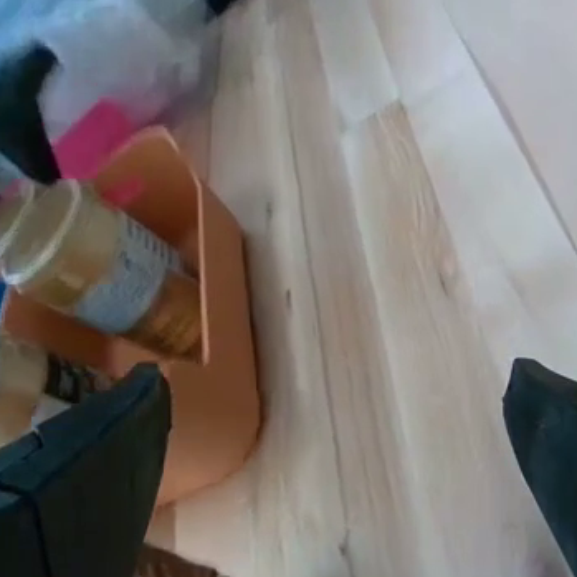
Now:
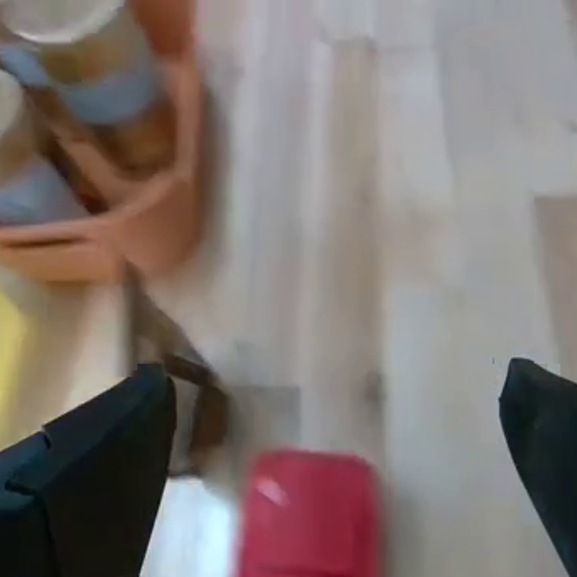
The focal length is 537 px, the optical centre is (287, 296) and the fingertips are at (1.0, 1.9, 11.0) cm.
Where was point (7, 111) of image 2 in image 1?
out of view
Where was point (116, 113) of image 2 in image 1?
[132, 310]
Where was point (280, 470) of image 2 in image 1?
out of view
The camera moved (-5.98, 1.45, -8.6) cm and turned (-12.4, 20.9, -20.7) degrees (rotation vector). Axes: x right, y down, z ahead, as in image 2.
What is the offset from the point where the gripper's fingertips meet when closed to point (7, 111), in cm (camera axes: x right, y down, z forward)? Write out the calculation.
Match in image 1: out of view, so can't triangulate
Depth ≈ 24.4 cm
Right of the camera ≈ -12.9 cm
Down from the camera ≈ -8.5 cm
From the fingertips = (right, down, depth) − fingertips = (-12.9, -8.5, 24.4) − (1.0, 1.9, 11.0) = (-13.9, -10.4, 13.4) cm
Would the fingertips close on that exact spot? no
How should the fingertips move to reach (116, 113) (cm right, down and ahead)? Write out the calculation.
Match in image 1: (132, 310)
Lens distortion: small
Without the rotation = (132, 310) rotated by (12.4, -20.9, 20.7) degrees = (-93, 73)
Parallax in x = -93 − 116 = -209 px
Pixels from centre = -93 − 287 = -380 px
Depth = (focal length × move right − pixels from centre × move ahead) ÷ parallax = (537 × (-5.98) − (-380) × (-8.6)) ÷ (-209) = (-3211.26 − 3268) ÷ (-209) = -6479.26 ÷ (-209) = 31.0 cm
Right of the camera = (x − centre x) × depth ÷ focal length = (116 − 287) × 31.0 ÷ 537 = -9.9 cm
Down from the camera = (y − centre y) × depth ÷ focal length = (113 − 296) × 31.0 ÷ 537 = -10.6 cm
From the fingertips = (right, down, depth) − fingertips = (-9.9, -10.6, 31.0) − (1.0, 1.9, 11.0) = (-10.9, -12.5, 20.0) cm
Would the fingertips close on that exact spot? no
